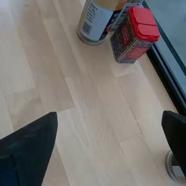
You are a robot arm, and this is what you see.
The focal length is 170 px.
Taken left-right from the claw, the red packet @ x=135, y=33 is located 6 cm to the right.
The red packet @ x=135, y=33 lies ahead of the gripper tips, along the gripper axis, by 19 cm.
